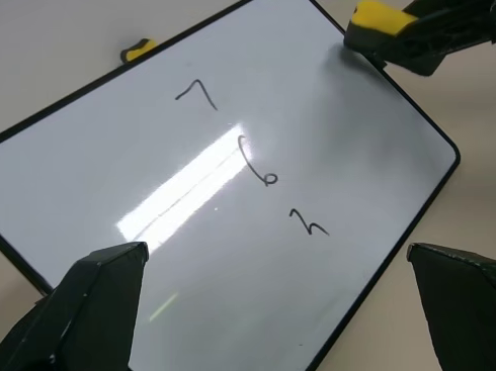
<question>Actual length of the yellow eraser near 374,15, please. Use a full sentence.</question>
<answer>The physical length of the yellow eraser near 374,15 comes to roughly 3.6 cm.</answer>
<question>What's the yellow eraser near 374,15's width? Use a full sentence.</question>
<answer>The true width of the yellow eraser near 374,15 is 1.6 cm.</answer>
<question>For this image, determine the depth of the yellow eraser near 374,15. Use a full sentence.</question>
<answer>Relative to the camera, the yellow eraser near 374,15 sits at a depth of 25.9 cm.</answer>
